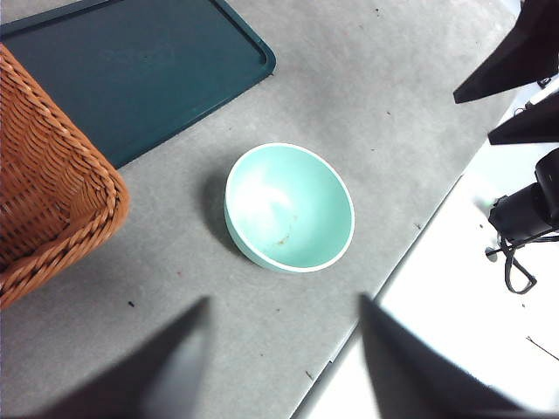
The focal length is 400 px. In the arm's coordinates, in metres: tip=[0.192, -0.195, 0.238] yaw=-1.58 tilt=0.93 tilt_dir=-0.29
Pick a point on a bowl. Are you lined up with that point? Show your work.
Bowl: pixel (290, 209)
Where the gripper would land if lowered vertically: (189, 383)
Offset right in the image ≈ 0.081 m
Offset up in the image ≈ 0.166 m
Image right, in the arm's axes = (cos(yaw), sin(yaw)) = (cos(-1.58), sin(-1.58)) = (-0.009, -1.000)
Image up, in the arm's axes = (-sin(yaw), cos(yaw)) = (1.000, -0.009)
Move = offset right × image right + offset up × image up = 0.081 × (-0.009, -1.000) + 0.166 × (1.000, -0.009) = (0.165, -0.082) m
Target = tip + move = (0.192, -0.195) + (0.165, -0.082) = (0.357, -0.277) m
Length of the move = √(0.165² + (-0.082)²) = 0.184 m
Lined up (within 0.02 m)? 0.184 ≥ 0.02, so no
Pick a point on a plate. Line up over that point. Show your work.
Plate: pixel (132, 71)
Where the gripper would land if lowered vertically: (189, 383)
Offset right in the image ≈ -0.091 m
Offset up in the image ≈ 0.277 m
Image right, in the arm's axes = (cos(yaw), sin(yaw)) = (cos(-1.58), sin(-1.58)) = (-0.009, -1.000)
Image up, in the arm's axes = (-sin(yaw), cos(yaw)) = (1.000, -0.009)
Move = offset right × image right + offset up × image up = -0.091 × (-0.009, -1.000) + 0.277 × (1.000, -0.009) = (0.278, 0.089) m
Target = tip + move = (0.192, -0.195) + (0.278, 0.089) = (0.470, -0.106) m
Length of the move = √(0.278² + 0.089²) = 0.292 m
Lined up to begin with (within 0.02 m)? 0.292 ≥ 0.02, so no
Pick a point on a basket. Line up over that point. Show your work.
Basket: pixel (44, 175)
Where the gripper would land if lowered vertically: (189, 383)
Offset right in the image ≈ -0.128 m
Offset up in the image ≈ 0.137 m
Image right, in the arm's axes = (cos(yaw), sin(yaw)) = (cos(-1.58), sin(-1.58)) = (-0.009, -1.000)
Image up, in the arm's axes = (-sin(yaw), cos(yaw)) = (1.000, -0.009)
Move = offset right × image right + offset up × image up = -0.128 × (-0.009, -1.000) + 0.137 × (1.000, -0.009) = (0.138, 0.127) m
Target = tip + move = (0.192, -0.195) + (0.138, 0.127) = (0.330, -0.068) m
Length of the move = √(0.138² + 0.127²) = 0.188 m
Lined up to begin with (within 0.02 m)? 0.188 ≥ 0.02, so no
